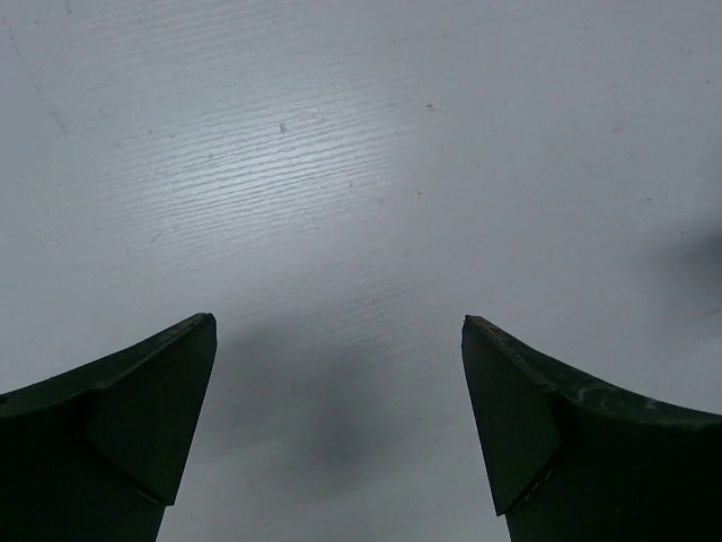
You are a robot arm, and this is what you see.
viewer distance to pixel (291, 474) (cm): 26.8
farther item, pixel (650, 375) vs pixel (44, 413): pixel (650, 375)
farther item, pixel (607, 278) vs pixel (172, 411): pixel (607, 278)
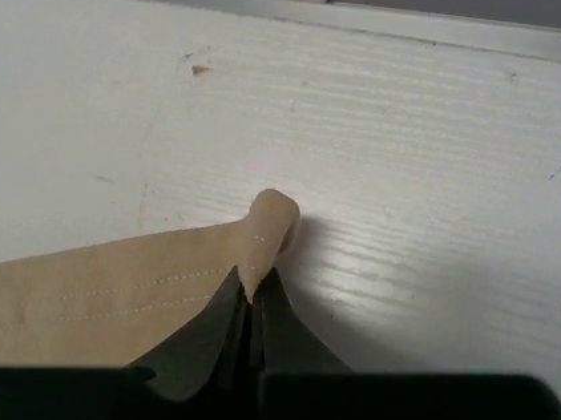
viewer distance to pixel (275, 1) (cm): 17.9
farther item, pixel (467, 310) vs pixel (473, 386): pixel (467, 310)
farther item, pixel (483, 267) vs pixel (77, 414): pixel (483, 267)
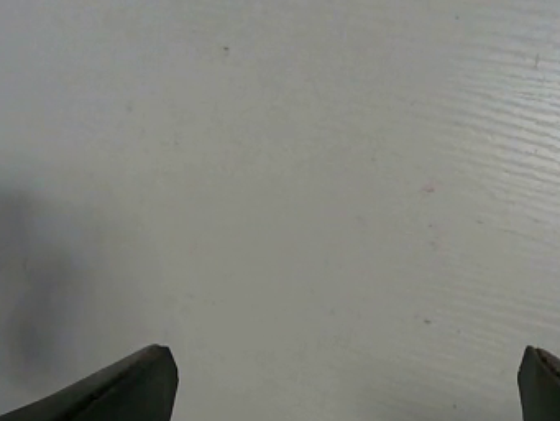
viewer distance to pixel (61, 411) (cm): 10.4
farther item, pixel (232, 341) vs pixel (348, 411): pixel (232, 341)
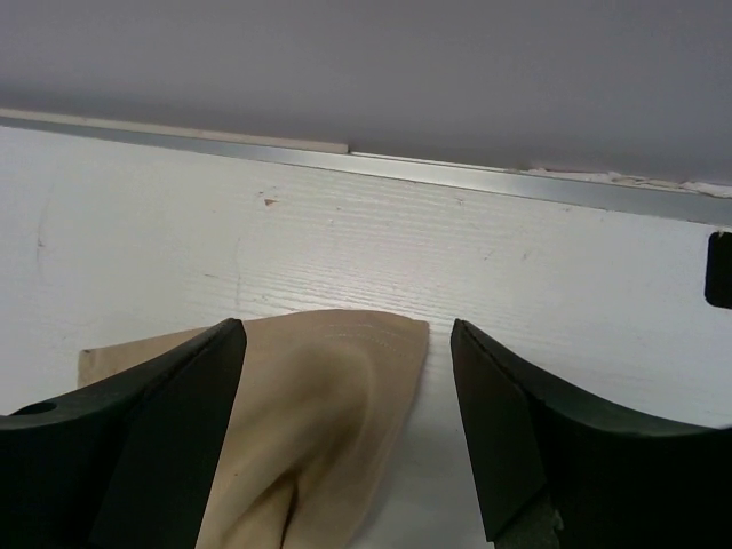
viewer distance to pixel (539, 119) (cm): 18.6
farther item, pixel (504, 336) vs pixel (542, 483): pixel (504, 336)
